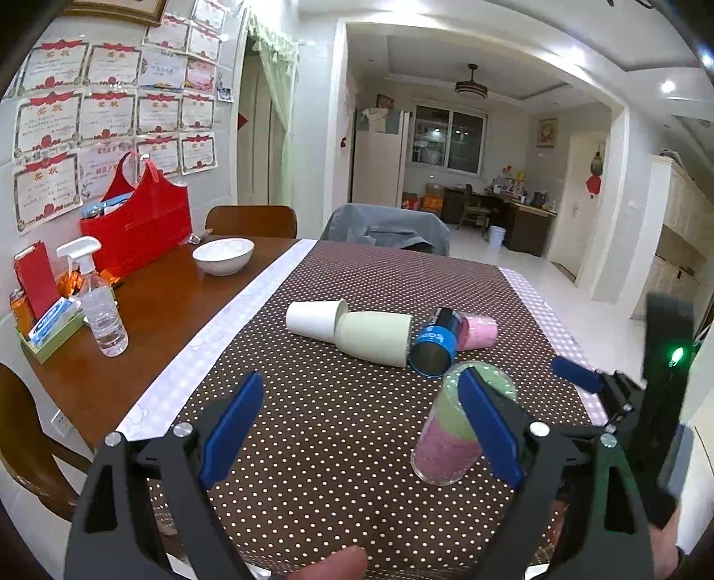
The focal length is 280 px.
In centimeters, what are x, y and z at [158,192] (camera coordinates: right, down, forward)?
(-63.2, -33.5, 64.8)

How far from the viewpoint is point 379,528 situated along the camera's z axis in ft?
0.624

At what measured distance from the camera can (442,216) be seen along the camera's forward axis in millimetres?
4435

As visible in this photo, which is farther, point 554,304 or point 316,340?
point 554,304

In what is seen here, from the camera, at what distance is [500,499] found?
210 mm

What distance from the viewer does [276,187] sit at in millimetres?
2221

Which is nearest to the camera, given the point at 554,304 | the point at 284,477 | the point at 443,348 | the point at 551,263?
the point at 284,477

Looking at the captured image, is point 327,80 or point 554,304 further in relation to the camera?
point 554,304

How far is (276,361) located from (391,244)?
764 millimetres

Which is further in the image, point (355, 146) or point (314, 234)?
point (355, 146)

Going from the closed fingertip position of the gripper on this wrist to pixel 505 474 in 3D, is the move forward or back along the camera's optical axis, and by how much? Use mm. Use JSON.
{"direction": "back", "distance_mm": 67}

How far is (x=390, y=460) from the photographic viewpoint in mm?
262

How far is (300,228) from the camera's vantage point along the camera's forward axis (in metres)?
2.470

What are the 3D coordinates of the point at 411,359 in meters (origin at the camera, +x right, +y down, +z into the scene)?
(0.076, 0.088, 0.389)

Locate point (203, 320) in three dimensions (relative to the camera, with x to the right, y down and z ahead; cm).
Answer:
(-29.3, 3.9, 45.7)

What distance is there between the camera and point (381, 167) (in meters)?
3.518

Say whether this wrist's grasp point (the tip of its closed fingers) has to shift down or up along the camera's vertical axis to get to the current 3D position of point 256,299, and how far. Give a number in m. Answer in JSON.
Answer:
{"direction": "up", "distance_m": 0.035}

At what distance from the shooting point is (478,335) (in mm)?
408

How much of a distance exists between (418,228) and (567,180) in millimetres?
3469

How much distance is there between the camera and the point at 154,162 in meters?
0.765

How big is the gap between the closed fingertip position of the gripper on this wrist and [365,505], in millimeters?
185

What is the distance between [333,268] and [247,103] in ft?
6.934

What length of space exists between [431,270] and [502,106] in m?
5.038

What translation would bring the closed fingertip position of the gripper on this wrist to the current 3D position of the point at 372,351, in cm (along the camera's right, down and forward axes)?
(1.8, 3.7, 24.4)

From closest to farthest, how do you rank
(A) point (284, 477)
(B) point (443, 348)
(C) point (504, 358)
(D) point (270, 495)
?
1. (D) point (270, 495)
2. (A) point (284, 477)
3. (B) point (443, 348)
4. (C) point (504, 358)

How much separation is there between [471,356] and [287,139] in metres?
2.265

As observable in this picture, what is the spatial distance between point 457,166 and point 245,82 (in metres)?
3.925
